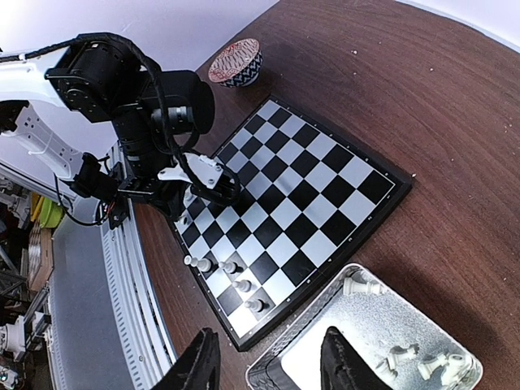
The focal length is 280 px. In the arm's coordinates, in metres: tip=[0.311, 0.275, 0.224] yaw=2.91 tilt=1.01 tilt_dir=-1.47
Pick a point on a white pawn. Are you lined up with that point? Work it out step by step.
White pawn: pixel (426, 367)
Going straight down, the gripper lands at: (361, 330)
Gap right in the image ≈ 0.066 m
Gap up in the image ≈ -0.048 m
Image right, in the arm's axes = (cos(yaw), sin(yaw)) = (cos(2.91), sin(2.91)) = (-0.973, 0.230)
Image up, in the arm's axes = (-sin(yaw), cos(yaw)) = (-0.230, -0.973)
Move = gap right × image right + gap up × image up = 0.066 × (-0.973, 0.230) + (-0.048) × (-0.230, -0.973) = (-0.053, 0.062) m
New position = tip + move = (0.311, 0.275) + (-0.053, 0.062) = (0.258, 0.337) m
Distance to move = √((-0.053)² + 0.062²) = 0.082 m
Lined up (within 0.02 m)? 0.082 ≥ 0.02, so no
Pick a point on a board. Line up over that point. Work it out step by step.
Board: pixel (318, 191)
Going straight down, the gripper lands at: (361, 330)
Gap right in the image ≈ -0.028 m
Gap up in the image ≈ 0.165 m
Image right, in the arm's axes = (cos(yaw), sin(yaw)) = (cos(2.91), sin(2.91)) = (-0.973, 0.230)
Image up, in the arm's axes = (-sin(yaw), cos(yaw)) = (-0.230, -0.973)
Move = gap right × image right + gap up × image up = -0.028 × (-0.973, 0.230) + 0.165 × (-0.230, -0.973) = (-0.011, -0.167) m
New position = tip + move = (0.311, 0.275) + (-0.011, -0.167) = (0.300, 0.108) m
Distance to move = √((-0.011)² + (-0.167)²) = 0.167 m
Lined up before the move (within 0.02 m)? 0.167 ≥ 0.02, so no
